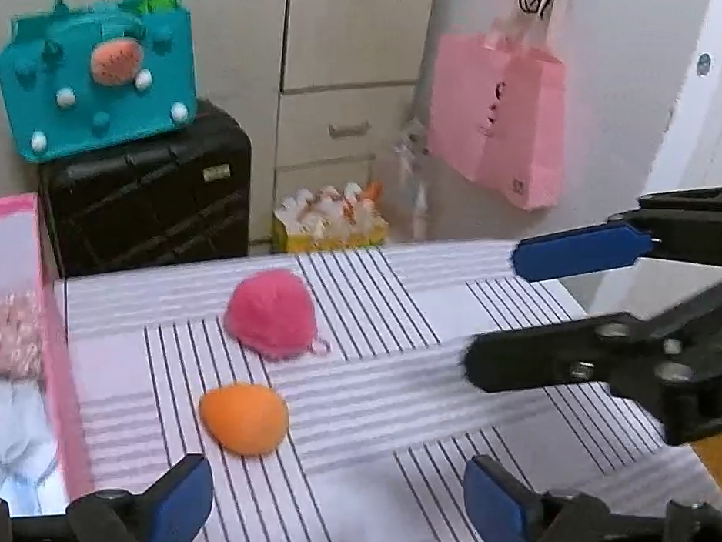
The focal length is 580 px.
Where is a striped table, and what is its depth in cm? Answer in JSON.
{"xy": [480, 410], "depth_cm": 36.1}
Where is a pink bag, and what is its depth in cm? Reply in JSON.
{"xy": [496, 118], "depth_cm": 94.1}
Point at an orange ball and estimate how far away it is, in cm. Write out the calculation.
Pixel: (243, 417)
Opposite edges: (199, 419), (289, 419)
Apparent size = 289 − 199 = 90 px
Physical size ≈ 4.9 cm
Depth = focal length × physical size ÷ apparent size = 580 × 4.9 ÷ 90 = 31.6 cm
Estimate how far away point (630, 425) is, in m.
0.367
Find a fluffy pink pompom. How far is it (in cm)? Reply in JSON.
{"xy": [270, 312], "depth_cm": 35.4}
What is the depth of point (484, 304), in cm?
44.4
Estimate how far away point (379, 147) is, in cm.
132.1
